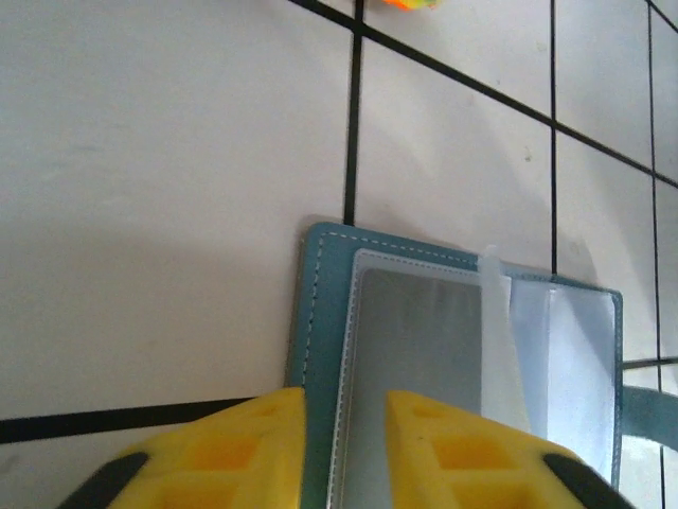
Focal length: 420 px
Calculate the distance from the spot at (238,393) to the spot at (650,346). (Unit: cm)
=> 21.7
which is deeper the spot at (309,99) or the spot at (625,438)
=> spot at (625,438)
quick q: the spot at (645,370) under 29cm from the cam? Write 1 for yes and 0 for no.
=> 1
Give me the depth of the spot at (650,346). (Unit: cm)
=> 21.0
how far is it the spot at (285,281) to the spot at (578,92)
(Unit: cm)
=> 16.6
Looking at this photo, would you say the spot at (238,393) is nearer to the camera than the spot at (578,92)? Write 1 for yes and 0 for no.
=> 1
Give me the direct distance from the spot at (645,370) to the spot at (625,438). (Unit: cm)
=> 3.7
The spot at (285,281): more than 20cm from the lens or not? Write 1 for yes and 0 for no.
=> 0
